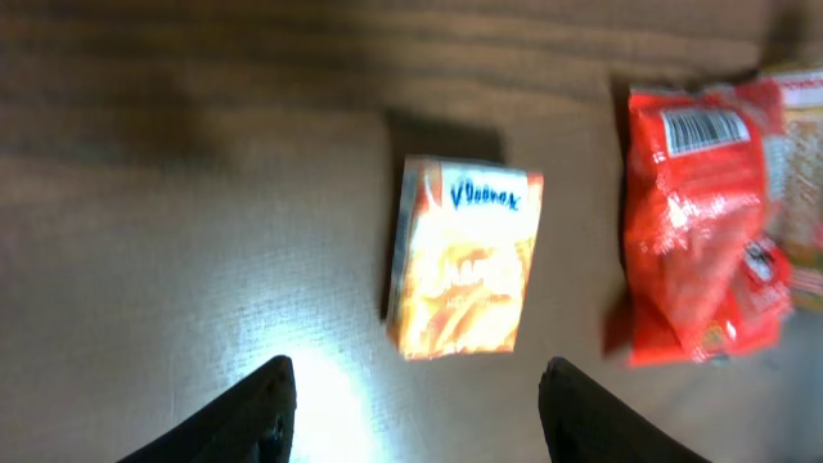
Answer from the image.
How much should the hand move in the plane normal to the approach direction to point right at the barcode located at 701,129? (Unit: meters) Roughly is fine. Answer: Move the gripper 0.13 m to the right and 0.03 m up.
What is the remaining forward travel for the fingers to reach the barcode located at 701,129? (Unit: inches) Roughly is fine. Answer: Around 5 in forward.
